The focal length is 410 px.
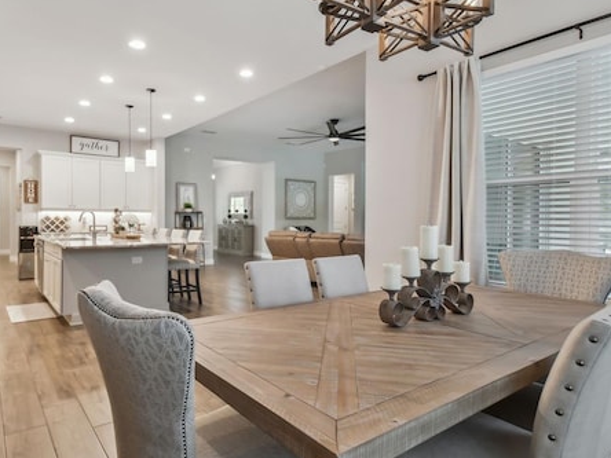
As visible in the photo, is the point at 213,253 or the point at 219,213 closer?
the point at 213,253

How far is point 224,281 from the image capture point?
6915 millimetres

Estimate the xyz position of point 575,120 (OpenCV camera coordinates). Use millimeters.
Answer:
(1820, -731, 2813)

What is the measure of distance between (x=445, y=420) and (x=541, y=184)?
2.60 m

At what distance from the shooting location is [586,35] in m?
2.67

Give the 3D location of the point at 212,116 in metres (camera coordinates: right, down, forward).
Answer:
(-1.55, -1.87, 6.76)

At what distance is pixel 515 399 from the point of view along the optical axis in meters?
1.59

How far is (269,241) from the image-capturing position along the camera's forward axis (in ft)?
23.4

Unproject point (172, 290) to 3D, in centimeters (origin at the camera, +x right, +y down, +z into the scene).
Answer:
(-178, 83, 541)

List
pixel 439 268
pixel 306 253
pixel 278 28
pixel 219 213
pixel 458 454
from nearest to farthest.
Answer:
pixel 458 454 → pixel 439 268 → pixel 278 28 → pixel 306 253 → pixel 219 213

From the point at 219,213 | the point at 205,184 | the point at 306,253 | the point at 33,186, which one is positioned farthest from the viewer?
the point at 219,213

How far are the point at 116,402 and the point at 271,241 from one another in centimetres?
606

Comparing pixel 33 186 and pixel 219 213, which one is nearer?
pixel 33 186

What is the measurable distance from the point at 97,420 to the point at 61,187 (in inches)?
265

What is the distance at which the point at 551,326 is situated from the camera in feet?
5.27

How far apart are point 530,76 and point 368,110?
150 centimetres

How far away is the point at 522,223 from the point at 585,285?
96 centimetres

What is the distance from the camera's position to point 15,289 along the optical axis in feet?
19.7

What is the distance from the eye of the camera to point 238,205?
12.3m

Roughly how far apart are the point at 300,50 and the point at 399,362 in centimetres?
369

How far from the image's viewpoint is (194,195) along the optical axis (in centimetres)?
953

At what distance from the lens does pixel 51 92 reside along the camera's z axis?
543 centimetres

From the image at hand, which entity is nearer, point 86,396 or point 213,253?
point 86,396
